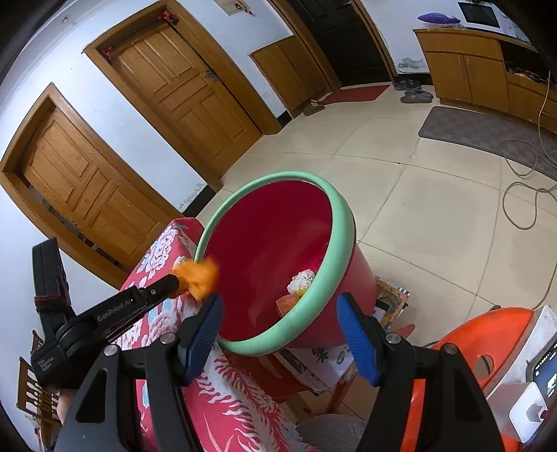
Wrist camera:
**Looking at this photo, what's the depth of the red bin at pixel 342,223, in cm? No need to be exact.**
approximately 19 cm

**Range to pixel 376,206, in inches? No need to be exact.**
approximately 33 in

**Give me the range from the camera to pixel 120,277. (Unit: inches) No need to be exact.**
approximately 65 in

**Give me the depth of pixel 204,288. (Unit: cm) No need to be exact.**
approximately 23 cm

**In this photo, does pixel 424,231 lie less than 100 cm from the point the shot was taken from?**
yes

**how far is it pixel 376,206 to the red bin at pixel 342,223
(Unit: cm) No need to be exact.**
approximately 76 cm

